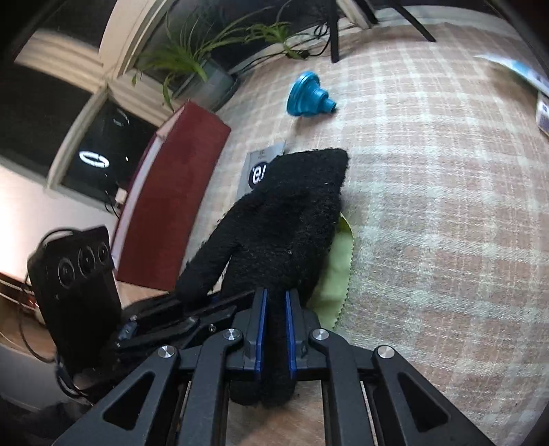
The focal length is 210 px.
Operator: How far into the scene is pixel (149,99), counting from the camera (mm)? No need to be exact. Just the number.
Robot: 551
Operator: From the camera's point of view, how much farther is pixel (238,57) than the red book at pixel (172,206) (mm)? No need to be exact. Just the number.
Robot: 132
Operator: Camera distance of pixel (369,341) (mm)? No need to be exact. Just the number.
Robot: 128
Operator: is pixel (267,414) closer than 300mm to the camera
(yes/no)
Robot: yes
Operator: Pixel (378,320): more than 240mm from the lens or not? (yes/no)
Robot: no
Operator: depth of pixel (119,135) relative to pixel (302,224), how much more
In mm, please. No need to be exact. Just the number.
Robot: 518
